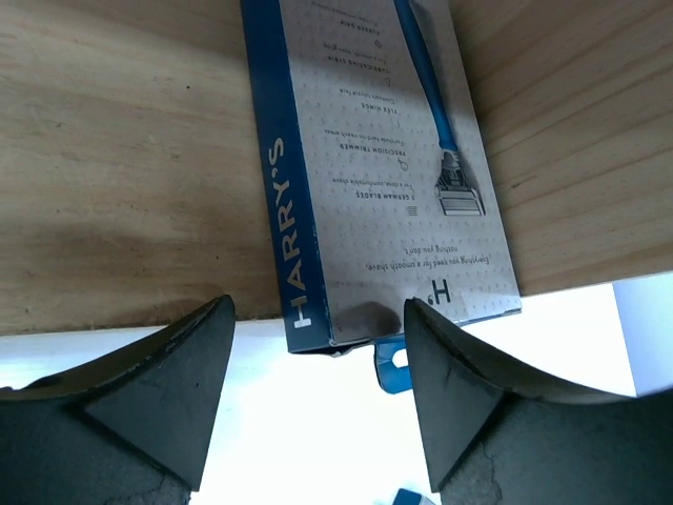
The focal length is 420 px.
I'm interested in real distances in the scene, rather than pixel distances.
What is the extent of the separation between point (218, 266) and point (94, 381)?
0.283ft

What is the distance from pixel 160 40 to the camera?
6.60 inches

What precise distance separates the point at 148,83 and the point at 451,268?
144 millimetres

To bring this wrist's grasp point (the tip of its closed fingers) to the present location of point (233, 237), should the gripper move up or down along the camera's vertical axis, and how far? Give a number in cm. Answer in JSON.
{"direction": "up", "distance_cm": 2.5}

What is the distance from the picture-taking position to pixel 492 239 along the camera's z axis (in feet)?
0.646

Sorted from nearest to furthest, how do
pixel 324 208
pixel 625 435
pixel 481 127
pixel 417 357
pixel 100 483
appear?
pixel 625 435
pixel 100 483
pixel 417 357
pixel 324 208
pixel 481 127

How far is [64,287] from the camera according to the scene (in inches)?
5.13

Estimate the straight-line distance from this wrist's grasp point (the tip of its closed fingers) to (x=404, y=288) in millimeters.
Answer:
34

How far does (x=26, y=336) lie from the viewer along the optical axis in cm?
12.3

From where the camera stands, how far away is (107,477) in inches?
2.71

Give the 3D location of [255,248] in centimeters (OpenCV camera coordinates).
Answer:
(-3.2, -0.3, 16.8)

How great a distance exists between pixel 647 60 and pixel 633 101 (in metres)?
0.015

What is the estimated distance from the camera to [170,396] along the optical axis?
3.64 inches

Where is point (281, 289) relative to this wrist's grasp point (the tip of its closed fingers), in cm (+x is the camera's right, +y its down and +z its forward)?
(-1.6, -0.4, 1.3)

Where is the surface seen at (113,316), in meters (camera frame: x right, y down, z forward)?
(-0.073, 0.019, 0.136)

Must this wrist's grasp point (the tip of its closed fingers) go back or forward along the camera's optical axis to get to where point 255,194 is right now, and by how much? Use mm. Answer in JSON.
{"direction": "forward", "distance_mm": 25}

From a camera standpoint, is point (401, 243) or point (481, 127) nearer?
point (401, 243)

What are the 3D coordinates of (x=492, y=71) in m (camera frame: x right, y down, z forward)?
(0.083, -0.097, 0.214)

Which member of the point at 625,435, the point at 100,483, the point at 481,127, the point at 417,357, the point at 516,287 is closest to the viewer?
the point at 625,435

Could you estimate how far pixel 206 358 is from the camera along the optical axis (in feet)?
0.387

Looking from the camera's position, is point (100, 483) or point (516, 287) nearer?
point (100, 483)

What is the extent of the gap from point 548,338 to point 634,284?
0.321 m

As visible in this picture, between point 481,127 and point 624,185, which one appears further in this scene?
point 481,127

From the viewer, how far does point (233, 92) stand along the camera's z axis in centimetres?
18.1

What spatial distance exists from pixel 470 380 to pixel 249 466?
0.329 metres

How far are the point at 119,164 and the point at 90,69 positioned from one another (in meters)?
0.037

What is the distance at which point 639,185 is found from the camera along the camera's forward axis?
0.159 m
